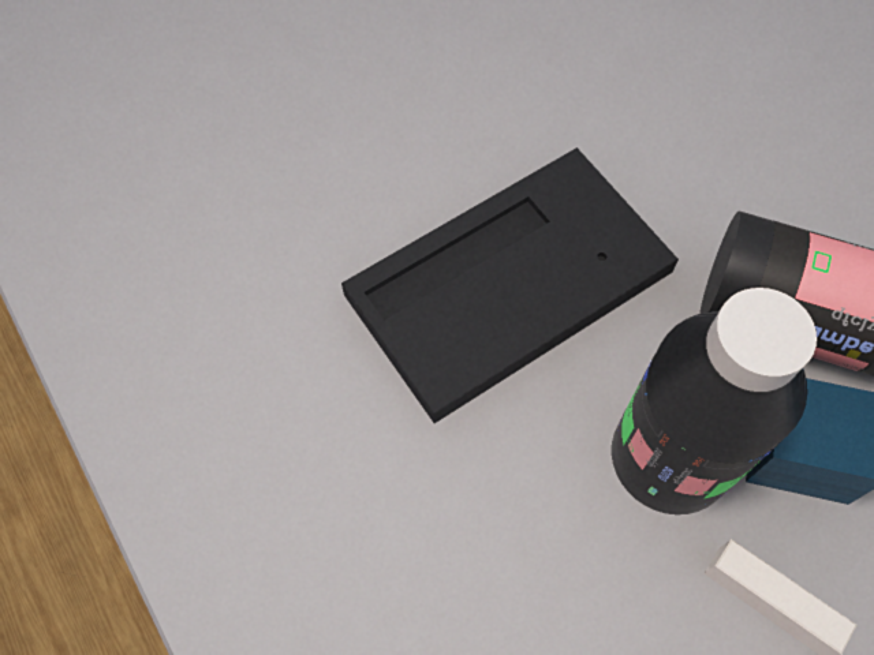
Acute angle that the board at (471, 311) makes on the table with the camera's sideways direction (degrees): 34 degrees
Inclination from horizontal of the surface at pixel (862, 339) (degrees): 59 degrees
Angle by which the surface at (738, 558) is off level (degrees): 0 degrees
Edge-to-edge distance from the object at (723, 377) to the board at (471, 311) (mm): 44mm
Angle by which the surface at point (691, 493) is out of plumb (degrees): 0 degrees
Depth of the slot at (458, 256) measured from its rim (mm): 5mm
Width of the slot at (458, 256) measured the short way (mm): 18mm
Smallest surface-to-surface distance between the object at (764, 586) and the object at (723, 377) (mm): 17mm
